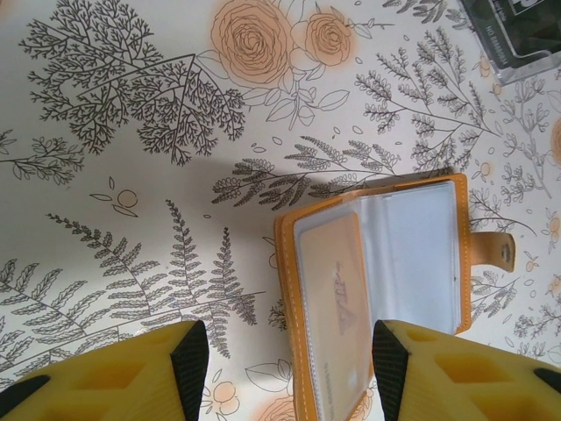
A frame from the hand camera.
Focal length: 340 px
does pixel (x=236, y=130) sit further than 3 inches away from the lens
yes
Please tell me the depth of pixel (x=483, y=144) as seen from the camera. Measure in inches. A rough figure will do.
9 inches
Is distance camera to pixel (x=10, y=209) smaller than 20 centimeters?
yes
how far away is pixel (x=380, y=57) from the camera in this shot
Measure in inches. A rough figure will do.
7 inches
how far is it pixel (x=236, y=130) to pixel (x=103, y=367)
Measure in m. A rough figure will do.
0.11 meters
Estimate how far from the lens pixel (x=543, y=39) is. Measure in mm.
195 millimeters
